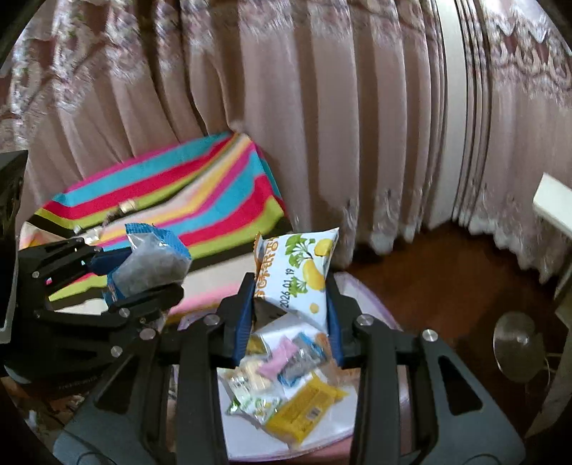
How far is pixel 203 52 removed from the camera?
458mm

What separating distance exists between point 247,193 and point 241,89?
37.9cm

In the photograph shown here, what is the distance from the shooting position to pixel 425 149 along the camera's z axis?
83.6 centimetres

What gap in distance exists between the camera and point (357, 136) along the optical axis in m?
0.715

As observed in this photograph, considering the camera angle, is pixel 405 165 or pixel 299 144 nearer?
pixel 299 144

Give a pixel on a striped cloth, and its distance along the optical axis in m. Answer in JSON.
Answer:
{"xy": [179, 193], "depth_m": 0.628}

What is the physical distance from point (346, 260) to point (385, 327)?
3.273 feet

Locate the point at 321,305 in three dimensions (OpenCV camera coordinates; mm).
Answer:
(15, 38, 98)

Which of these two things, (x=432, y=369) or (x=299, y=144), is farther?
(x=299, y=144)

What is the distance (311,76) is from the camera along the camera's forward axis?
1.968ft

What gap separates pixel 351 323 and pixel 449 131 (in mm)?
1279

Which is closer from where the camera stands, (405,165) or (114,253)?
(114,253)

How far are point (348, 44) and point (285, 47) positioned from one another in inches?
8.42

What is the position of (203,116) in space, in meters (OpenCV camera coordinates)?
(-0.284, -0.359, 0.633)

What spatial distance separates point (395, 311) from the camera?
900 millimetres

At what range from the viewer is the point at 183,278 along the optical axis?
12.1cm

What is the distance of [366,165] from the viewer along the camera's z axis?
0.846 m

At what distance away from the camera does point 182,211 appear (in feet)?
1.827
